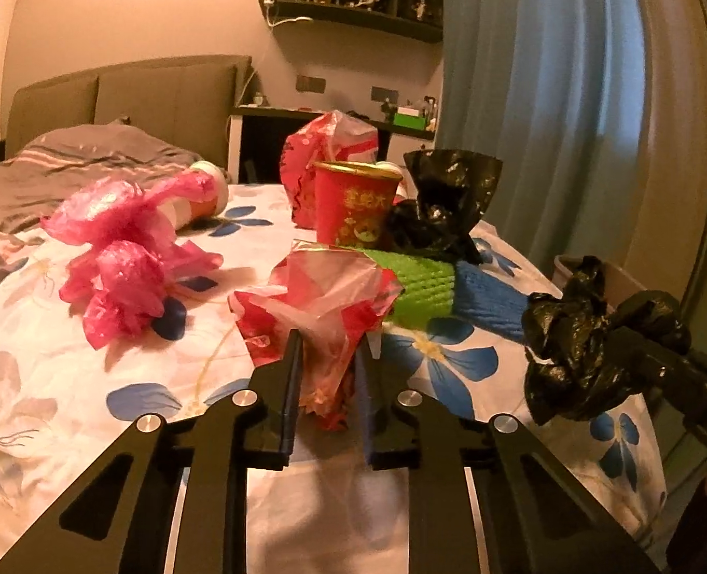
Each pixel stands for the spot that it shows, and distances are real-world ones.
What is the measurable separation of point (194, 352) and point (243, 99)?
1.68 m

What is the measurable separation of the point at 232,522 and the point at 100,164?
5.112ft

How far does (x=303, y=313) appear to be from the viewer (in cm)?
11.5

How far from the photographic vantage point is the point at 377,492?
0.12m

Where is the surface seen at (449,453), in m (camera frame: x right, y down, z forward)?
(0.022, 0.037, 0.061)

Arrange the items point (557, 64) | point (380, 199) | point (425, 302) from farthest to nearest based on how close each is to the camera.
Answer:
point (557, 64) > point (380, 199) > point (425, 302)

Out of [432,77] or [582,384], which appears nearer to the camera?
[582,384]

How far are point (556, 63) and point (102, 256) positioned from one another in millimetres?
1022

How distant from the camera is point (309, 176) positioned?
324 millimetres

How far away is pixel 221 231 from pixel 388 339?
0.22 metres

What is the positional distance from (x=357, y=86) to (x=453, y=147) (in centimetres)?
85.3

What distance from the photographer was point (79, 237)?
14.9 centimetres

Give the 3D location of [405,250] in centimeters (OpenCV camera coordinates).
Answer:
(4.0, -2.8, 24.1)

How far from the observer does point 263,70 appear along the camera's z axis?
56.73 inches

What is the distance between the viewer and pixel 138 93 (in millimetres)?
1155

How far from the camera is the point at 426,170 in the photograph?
0.28m

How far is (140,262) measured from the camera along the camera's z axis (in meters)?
0.15

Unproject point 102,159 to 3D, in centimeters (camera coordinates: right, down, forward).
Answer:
(-112.6, -55.7, 100.6)

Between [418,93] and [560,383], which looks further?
[418,93]

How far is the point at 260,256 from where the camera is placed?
0.885ft

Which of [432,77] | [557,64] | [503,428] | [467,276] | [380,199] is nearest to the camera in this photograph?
[503,428]

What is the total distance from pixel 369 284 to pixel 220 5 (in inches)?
80.14

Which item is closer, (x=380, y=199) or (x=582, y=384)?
(x=582, y=384)
